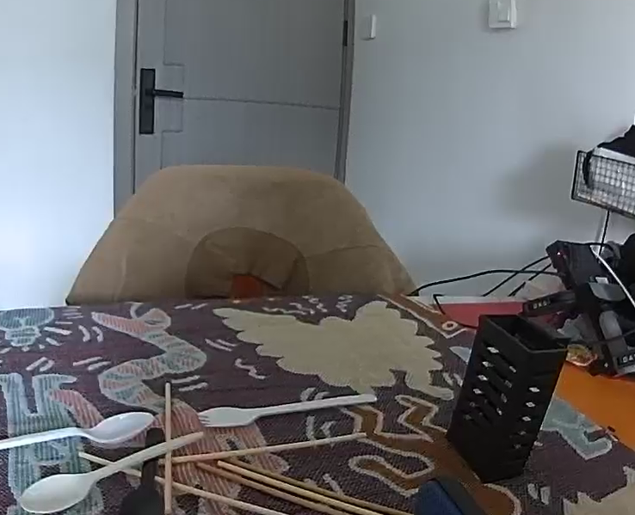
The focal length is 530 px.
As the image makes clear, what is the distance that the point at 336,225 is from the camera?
3.055 feet

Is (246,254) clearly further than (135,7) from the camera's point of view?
No

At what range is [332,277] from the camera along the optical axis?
2.966 feet

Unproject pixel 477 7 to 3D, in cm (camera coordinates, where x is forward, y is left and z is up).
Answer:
(132.6, -47.8, 69.7)

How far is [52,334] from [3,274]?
137.1cm

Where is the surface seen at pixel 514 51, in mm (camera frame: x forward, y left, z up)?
(1224, -524, 527)

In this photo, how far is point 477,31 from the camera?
4.398 ft

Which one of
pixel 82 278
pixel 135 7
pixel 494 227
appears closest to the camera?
pixel 82 278

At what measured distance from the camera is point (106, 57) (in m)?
1.620

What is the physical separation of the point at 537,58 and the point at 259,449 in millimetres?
1155

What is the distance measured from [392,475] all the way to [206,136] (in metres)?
1.636

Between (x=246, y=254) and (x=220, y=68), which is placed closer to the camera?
(x=246, y=254)

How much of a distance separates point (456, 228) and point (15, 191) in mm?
1438

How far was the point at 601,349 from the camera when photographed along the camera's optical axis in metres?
0.683

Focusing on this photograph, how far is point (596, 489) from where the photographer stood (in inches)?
15.89

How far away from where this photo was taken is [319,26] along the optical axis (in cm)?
190.9

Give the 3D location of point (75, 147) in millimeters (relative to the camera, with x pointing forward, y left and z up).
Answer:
(1663, 810, 400)

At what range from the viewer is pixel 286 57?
1893 millimetres

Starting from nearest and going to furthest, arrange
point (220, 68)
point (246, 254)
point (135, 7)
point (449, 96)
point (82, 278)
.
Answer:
point (82, 278), point (246, 254), point (449, 96), point (135, 7), point (220, 68)

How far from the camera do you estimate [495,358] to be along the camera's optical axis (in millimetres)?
416

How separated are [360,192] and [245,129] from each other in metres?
0.483

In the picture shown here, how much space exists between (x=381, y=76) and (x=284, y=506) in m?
1.695

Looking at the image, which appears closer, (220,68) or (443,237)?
(443,237)
